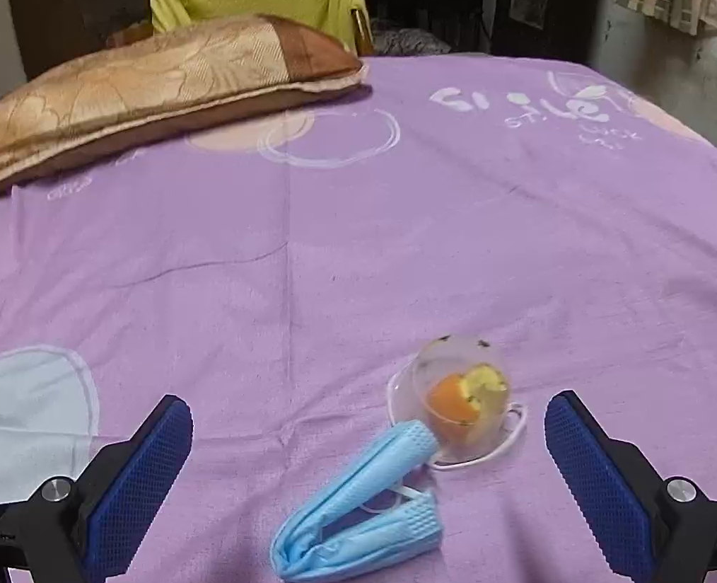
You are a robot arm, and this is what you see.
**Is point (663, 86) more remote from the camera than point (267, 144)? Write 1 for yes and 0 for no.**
1

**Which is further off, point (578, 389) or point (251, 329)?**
point (251, 329)

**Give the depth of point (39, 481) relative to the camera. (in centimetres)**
17

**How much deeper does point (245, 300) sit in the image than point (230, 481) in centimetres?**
8

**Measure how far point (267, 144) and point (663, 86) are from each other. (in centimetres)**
149

